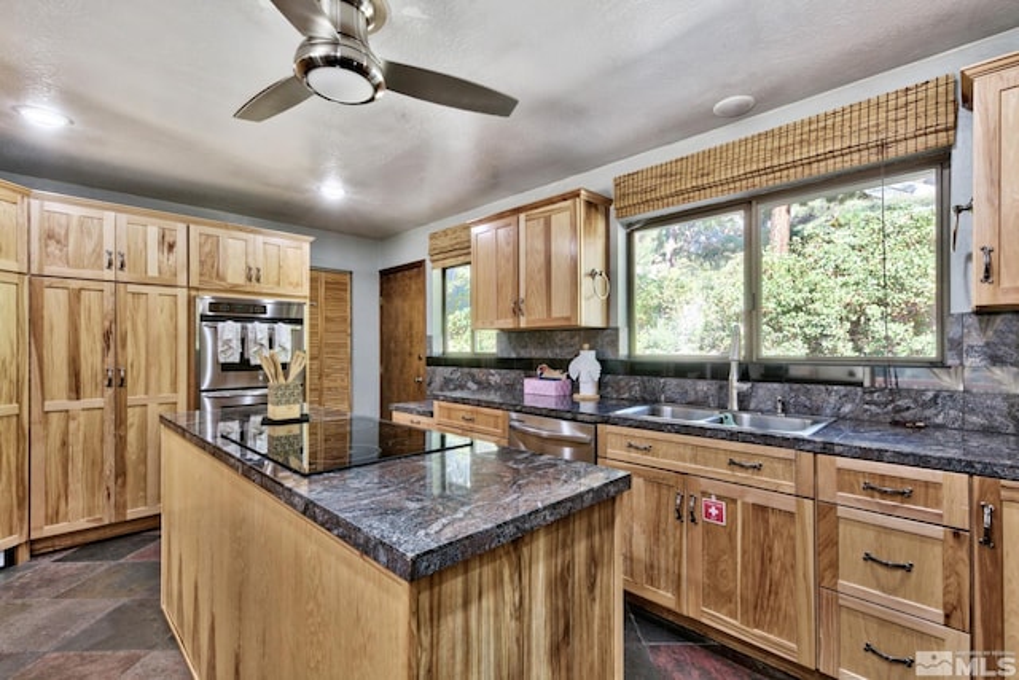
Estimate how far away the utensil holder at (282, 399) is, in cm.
184.4
